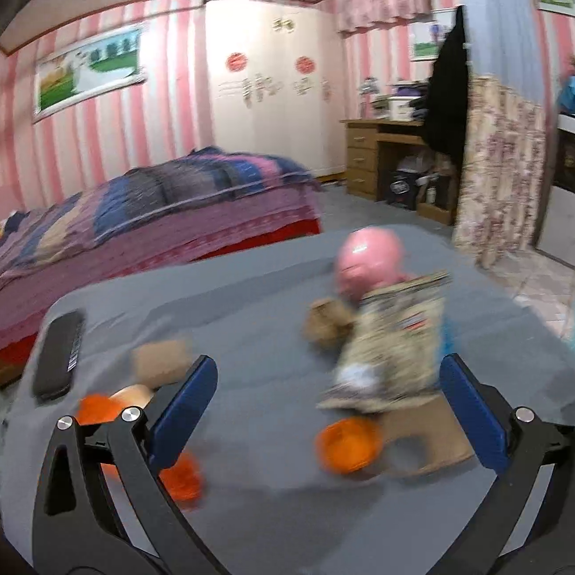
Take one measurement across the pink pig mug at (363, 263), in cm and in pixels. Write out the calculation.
Real size ≈ 8.9 cm
Opposite edges: (335, 277), (402, 245)
Size in the image = √((402 − 335)² + (277 − 245)²) = 74 px
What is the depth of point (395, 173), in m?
2.150
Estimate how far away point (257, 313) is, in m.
0.308
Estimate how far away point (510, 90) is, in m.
0.765
